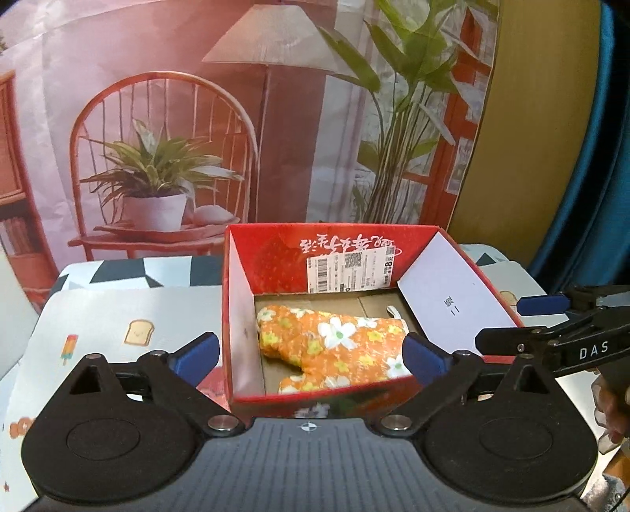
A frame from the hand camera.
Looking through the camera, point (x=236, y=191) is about 61.1 cm away.
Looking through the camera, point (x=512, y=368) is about 7.2 cm away.
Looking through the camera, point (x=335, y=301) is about 44.9 cm away.
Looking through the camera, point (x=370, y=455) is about 4.8 cm away.
